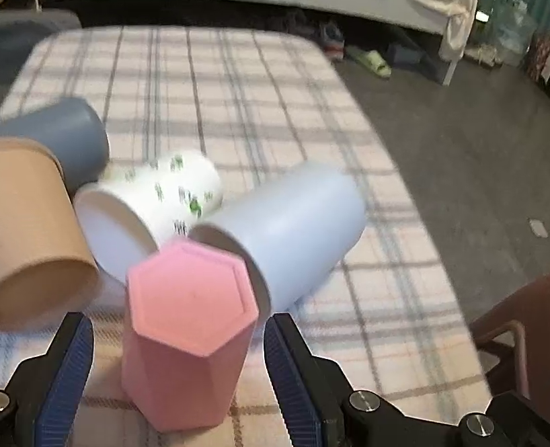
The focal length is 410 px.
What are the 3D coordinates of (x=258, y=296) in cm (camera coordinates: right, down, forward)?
(-0.8, 3.9, 21.9)

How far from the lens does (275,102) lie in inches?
17.25

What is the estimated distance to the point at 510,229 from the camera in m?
1.224

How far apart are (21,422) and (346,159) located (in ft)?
1.197

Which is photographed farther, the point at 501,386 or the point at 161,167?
the point at 501,386

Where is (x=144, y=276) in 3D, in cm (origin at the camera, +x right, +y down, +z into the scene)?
(-5.0, 2.1, 15.4)

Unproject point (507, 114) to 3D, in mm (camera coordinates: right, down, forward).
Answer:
(1235, -532, 1844)

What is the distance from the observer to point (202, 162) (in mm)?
271

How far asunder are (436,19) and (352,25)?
475mm

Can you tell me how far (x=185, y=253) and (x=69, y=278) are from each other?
0.086 m

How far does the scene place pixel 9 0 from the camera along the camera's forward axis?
38.37 inches

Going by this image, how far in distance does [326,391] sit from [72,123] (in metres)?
0.256

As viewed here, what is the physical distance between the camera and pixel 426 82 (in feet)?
5.956

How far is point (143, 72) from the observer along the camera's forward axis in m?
0.438

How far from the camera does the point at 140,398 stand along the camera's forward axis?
0.187 meters

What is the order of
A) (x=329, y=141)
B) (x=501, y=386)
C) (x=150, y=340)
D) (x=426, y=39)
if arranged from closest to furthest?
(x=150, y=340), (x=329, y=141), (x=501, y=386), (x=426, y=39)

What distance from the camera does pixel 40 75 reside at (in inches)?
15.84

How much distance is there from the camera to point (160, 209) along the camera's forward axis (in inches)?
8.85

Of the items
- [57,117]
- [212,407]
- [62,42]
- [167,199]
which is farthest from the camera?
[62,42]

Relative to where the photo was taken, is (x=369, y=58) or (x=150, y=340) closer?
(x=150, y=340)

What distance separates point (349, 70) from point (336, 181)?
5.194 ft

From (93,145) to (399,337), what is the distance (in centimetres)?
25.5

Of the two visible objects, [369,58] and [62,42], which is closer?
[62,42]
